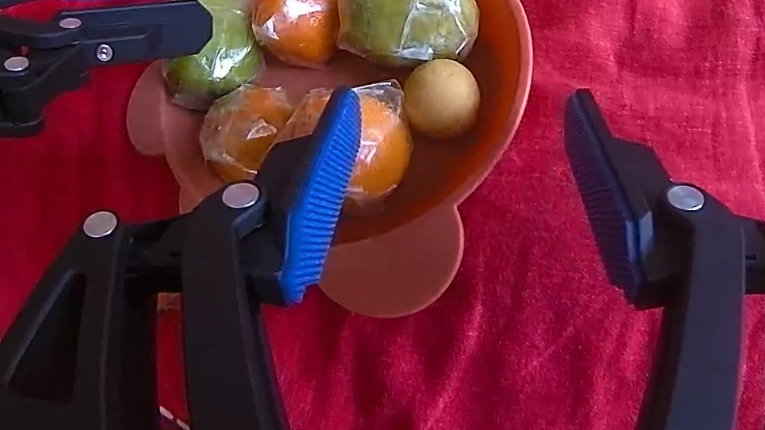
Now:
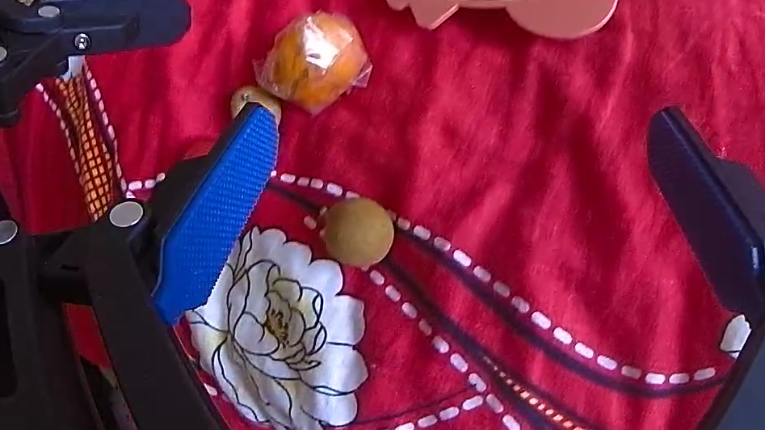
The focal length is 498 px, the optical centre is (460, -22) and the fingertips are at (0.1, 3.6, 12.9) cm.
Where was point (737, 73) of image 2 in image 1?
[633, 383]
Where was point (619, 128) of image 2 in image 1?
out of view
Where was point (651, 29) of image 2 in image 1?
[512, 302]
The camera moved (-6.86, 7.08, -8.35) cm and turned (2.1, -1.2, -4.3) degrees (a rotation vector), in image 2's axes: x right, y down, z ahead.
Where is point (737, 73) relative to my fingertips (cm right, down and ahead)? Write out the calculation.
Match in image 1: (633, 383)
Lens distortion: too large to triangulate
Depth ≈ 16.8 cm
Right of the camera ≈ 10.7 cm
Down from the camera ≈ 3.6 cm
Offset = (right, down, depth) − fingertips = (10.7, 3.6, 16.8) − (0.1, 3.6, 12.9) = (10.6, 0.0, 3.9) cm
Between the fingers? no
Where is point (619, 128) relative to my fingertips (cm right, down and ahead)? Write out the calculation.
Match in image 1: out of view, so can't triangulate
Depth ≈ 17.1 cm
Right of the camera ≈ 5.9 cm
Down from the camera ≈ 5.5 cm
Offset = (right, down, depth) − fingertips = (5.9, 5.5, 17.1) − (0.1, 3.6, 12.9) = (5.8, 1.9, 4.2) cm
Between the fingers? no
